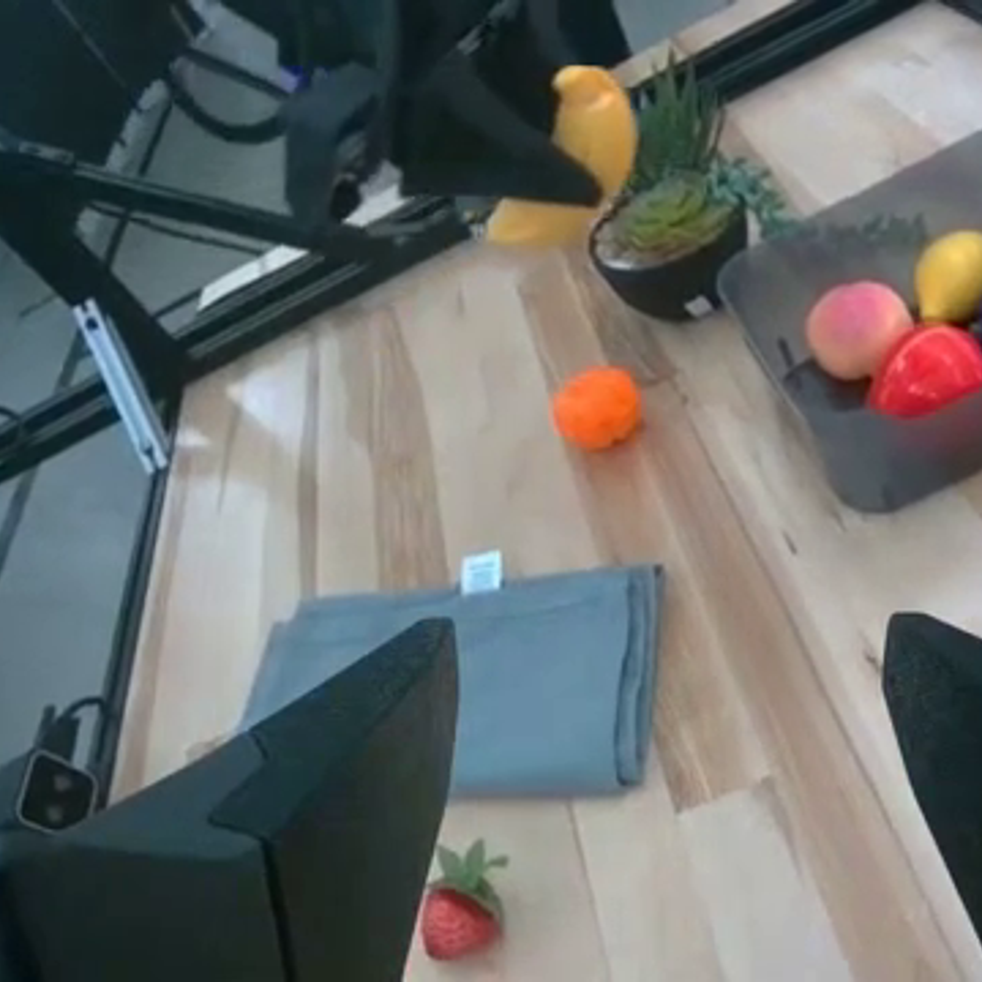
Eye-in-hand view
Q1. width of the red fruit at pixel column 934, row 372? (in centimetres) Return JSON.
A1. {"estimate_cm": 3.6}

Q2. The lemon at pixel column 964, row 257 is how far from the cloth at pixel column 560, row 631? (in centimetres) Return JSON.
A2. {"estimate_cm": 27.9}

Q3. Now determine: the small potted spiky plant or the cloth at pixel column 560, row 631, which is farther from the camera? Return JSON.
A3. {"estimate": "small potted spiky plant"}

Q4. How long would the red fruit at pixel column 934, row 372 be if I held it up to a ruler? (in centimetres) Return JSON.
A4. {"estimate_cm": 5.2}

